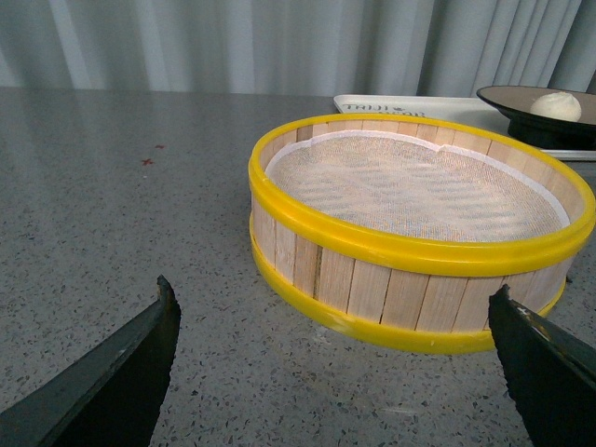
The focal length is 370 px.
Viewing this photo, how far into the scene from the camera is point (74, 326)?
0.201 m

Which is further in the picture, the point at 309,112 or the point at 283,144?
the point at 309,112

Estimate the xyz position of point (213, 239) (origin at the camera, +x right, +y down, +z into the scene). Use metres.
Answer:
(-0.063, 0.008, 0.278)

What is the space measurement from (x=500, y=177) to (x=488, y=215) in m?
0.056

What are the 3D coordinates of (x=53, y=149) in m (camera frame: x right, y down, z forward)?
(-0.279, -0.091, 0.421)

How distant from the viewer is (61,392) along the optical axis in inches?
2.52

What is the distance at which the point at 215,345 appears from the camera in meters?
0.195

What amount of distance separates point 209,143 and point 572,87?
0.723 meters

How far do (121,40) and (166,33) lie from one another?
0.316 ft

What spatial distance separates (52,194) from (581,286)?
426mm

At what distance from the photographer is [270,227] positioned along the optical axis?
214 millimetres

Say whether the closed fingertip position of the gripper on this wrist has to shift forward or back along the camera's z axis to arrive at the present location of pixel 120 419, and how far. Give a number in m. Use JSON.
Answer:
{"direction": "back", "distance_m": 0.029}

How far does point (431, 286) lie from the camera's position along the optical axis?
0.173 m

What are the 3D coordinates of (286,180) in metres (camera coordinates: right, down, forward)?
(-0.009, -0.038, 0.292)

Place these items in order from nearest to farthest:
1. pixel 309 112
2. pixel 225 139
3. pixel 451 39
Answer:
1. pixel 225 139
2. pixel 309 112
3. pixel 451 39

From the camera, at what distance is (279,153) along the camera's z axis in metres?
0.299

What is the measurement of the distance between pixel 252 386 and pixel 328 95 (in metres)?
0.635

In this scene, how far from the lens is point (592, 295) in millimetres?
244

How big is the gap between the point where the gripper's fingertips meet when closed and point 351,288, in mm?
89

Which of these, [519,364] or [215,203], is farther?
[215,203]

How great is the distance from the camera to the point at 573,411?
0.073 m

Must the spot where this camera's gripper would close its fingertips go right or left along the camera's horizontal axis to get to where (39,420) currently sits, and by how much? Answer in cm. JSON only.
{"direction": "left", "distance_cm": 5.0}

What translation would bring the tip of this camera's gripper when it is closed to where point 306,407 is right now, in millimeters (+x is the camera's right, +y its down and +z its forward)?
(-5, 60, 66)

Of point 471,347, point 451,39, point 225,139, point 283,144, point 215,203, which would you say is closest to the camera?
point 471,347

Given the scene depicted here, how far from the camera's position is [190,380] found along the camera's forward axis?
0.580ft

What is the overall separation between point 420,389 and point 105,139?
0.451 m

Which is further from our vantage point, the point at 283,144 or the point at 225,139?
the point at 225,139
